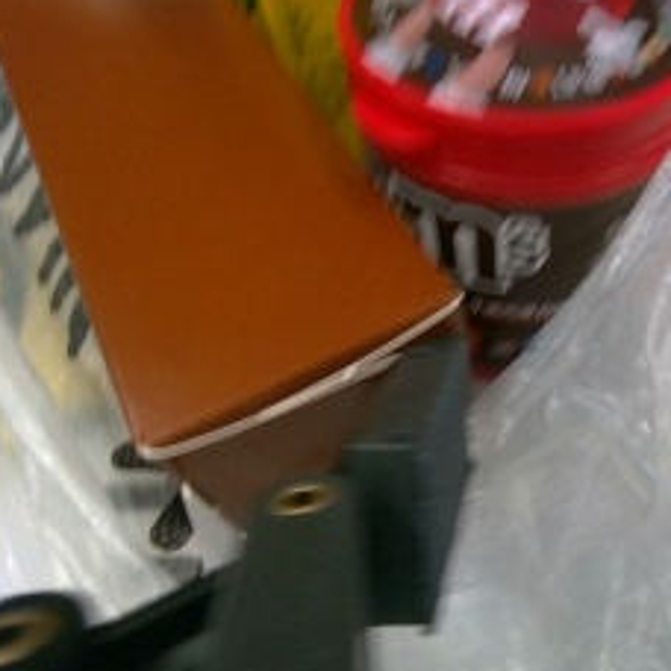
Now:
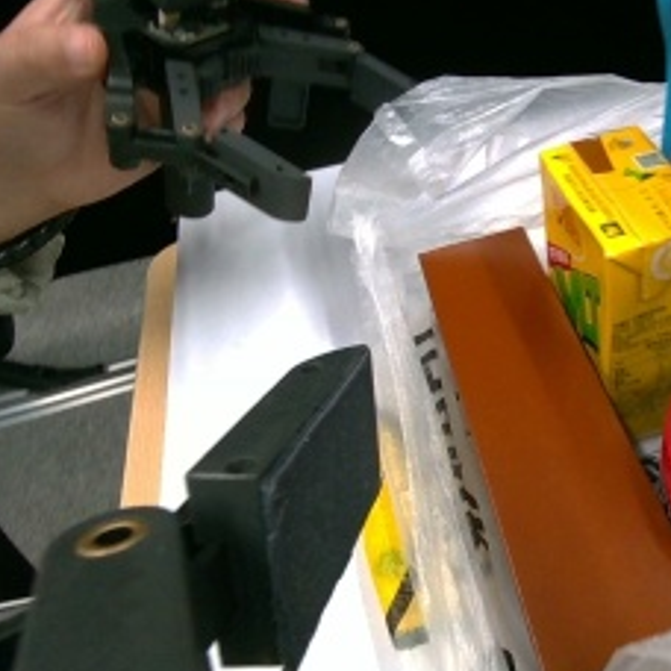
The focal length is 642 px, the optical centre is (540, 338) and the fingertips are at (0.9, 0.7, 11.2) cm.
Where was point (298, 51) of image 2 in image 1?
out of view
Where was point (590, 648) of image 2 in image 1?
[227, 374]
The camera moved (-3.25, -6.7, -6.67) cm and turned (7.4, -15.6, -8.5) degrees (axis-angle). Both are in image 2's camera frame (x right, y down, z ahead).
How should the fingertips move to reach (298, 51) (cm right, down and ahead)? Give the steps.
In image 1: out of view, so can't triangulate
Estimated depth ≈ 30.0 cm
Right of the camera ≈ -11.4 cm
Down from the camera ≈ -13.6 cm
Offset = (right, down, depth) − fingertips = (-11.4, -13.6, 30.0) − (0.9, 0.7, 11.2) = (-12.3, -14.3, 18.8) cm
Is that point where the fingertips would close? no
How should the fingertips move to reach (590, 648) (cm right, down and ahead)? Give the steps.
In image 1: (227, 374)
Lens distortion: small
With the camera's turn undone = (227, 374) rotated by (-7.4, 15.6, 8.5) degrees = (412, 420)
Parallax in y = 420 − 648 = -228 px
Pixels from centre = 420 − 338 = 82 px
Depth = (focal length × move down − pixels from centre × move ahead) ÷ parallax = (642 × (-6.7) − 82 × (-6.67)) ÷ (-228) = (-4301.4 − (-546.94)) ÷ (-228) = -3754.46 ÷ (-228) = 16.5 cm
Right of the camera = (x − centre x) × depth ÷ focal length = (590 − 540) × 16.5 ÷ 642 = 1.3 cm
Down from the camera = (y − centre y) × depth ÷ focal length = (648 − 338) × 16.5 ÷ 642 = 8.0 cm
Offset = (right, down, depth) − fingertips = (1.3, 8.0, 16.5) − (0.9, 0.7, 11.2) = (0.4, 7.3, 5.3) cm
Is that point where the fingertips would close? no
